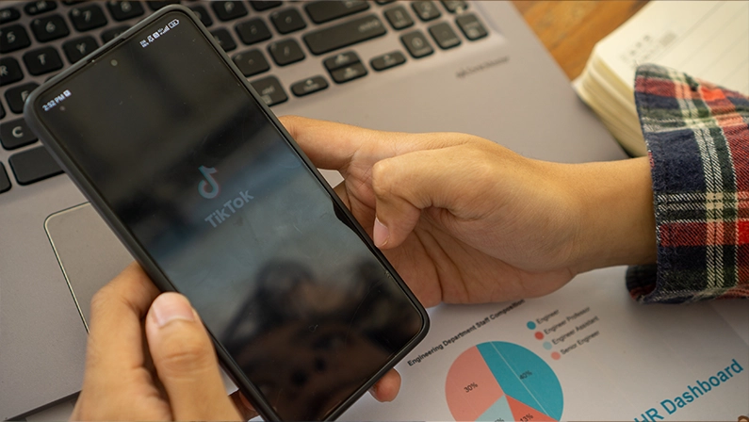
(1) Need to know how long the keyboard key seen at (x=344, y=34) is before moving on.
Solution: 3.8 centimeters
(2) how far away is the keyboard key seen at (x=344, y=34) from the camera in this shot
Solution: 39.9 centimeters
